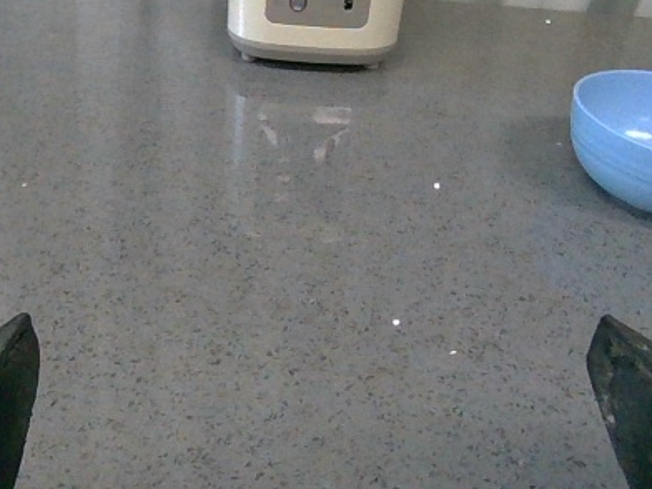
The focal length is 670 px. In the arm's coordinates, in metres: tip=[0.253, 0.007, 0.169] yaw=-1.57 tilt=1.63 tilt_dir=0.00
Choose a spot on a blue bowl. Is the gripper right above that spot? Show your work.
Blue bowl: at (649, 157)
Going straight down, the gripper lands: below the image
Error right in the image ≈ 0.215 m
Error up in the image ≈ 0.247 m
Image right, in the arm's axes = (cos(yaw), sin(yaw)) = (cos(-1.57), sin(-1.57)) = (0.001, -1.000)
Image up, in the arm's axes = (-sin(yaw), cos(yaw)) = (1.000, 0.001)
Move = error right × image right + error up × image up = 0.215 × (0.001, -1.000) + 0.247 × (1.000, 0.001) = (0.247, -0.215) m
Goal = tip + move = (0.253, 0.007) + (0.247, -0.215) = (0.500, -0.208) m
Length of the move = √(0.247² + (-0.215)²) = 0.327 m
Lined up (within 0.02 m)? 0.327 ≥ 0.02, so no
